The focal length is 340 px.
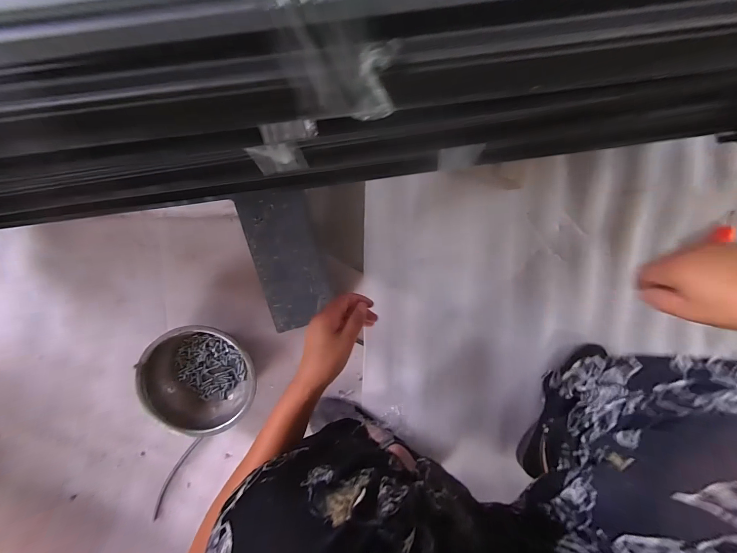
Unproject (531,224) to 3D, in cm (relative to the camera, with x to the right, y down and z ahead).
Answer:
(27.6, -8.8, 57.1)

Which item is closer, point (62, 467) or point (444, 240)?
point (444, 240)

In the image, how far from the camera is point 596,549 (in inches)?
11.84

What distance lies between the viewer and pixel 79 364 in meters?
0.591

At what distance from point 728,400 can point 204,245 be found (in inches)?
25.18

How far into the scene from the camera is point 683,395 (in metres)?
0.268

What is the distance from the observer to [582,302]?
1.890ft

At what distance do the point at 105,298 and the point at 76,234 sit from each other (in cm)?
11.4

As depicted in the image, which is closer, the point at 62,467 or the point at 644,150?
the point at 644,150

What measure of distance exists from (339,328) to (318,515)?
21.3 centimetres

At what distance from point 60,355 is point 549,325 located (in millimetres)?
850

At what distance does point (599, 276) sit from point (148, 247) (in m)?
0.777

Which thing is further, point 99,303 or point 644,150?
point 99,303

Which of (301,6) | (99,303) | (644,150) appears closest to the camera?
(301,6)

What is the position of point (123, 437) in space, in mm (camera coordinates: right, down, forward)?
(-440, 290, 606)

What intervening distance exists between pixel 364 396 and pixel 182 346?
1.060ft

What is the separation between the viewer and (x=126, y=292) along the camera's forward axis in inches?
23.20

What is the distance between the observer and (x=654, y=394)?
294mm

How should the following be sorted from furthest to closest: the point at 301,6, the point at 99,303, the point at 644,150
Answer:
the point at 99,303, the point at 644,150, the point at 301,6

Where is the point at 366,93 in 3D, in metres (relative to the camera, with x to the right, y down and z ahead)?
(-0.001, -0.102, 0.187)

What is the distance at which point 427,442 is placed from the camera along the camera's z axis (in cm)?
60.4

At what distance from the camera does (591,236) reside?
56.6 cm

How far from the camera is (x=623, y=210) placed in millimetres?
557
